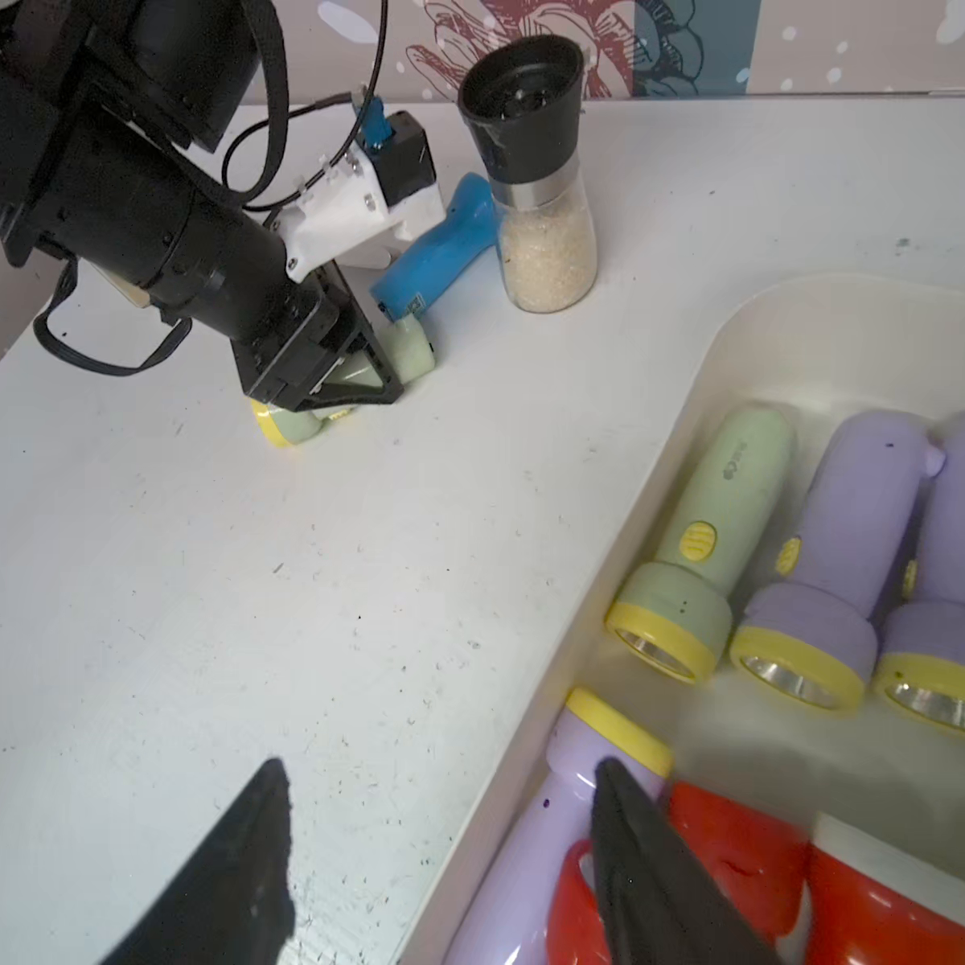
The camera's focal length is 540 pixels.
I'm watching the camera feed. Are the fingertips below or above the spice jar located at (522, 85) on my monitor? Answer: below
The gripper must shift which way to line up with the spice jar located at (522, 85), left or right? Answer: right
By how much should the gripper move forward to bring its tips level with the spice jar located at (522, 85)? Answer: roughly 26.9 centimetres
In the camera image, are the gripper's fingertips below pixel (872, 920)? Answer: no
